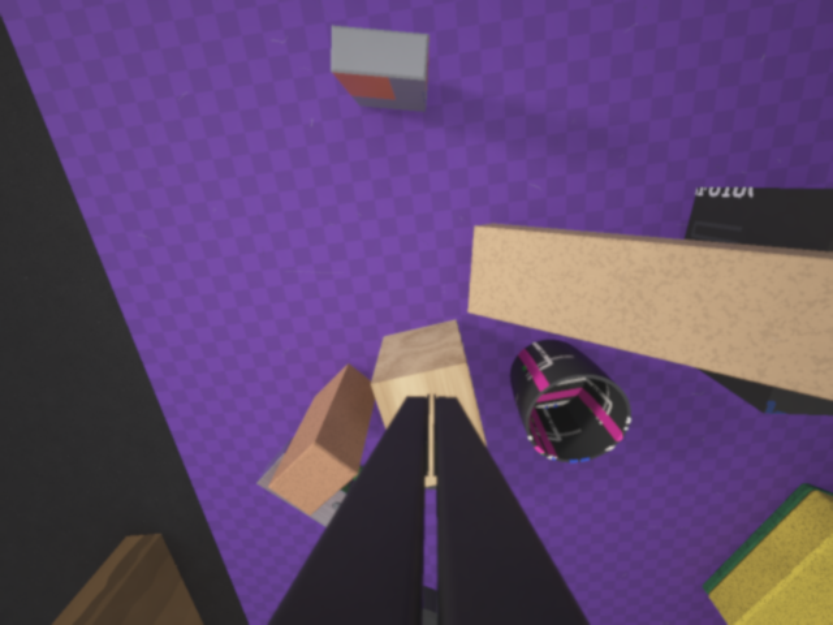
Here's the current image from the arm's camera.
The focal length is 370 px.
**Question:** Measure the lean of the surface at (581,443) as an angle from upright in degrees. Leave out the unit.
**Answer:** 1

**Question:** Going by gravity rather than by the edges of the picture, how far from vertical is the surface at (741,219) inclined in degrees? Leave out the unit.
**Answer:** 0

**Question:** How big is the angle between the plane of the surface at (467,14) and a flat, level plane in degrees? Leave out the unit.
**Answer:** 0

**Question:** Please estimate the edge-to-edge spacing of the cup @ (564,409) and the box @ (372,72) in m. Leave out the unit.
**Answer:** 0.138

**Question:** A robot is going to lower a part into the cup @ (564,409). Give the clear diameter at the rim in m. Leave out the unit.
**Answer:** 0.048

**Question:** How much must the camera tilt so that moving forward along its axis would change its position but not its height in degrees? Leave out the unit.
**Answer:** 71

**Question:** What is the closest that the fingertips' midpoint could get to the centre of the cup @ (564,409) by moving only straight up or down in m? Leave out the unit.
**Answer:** 0.087

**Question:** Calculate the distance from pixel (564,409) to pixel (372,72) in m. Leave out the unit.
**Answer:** 0.203

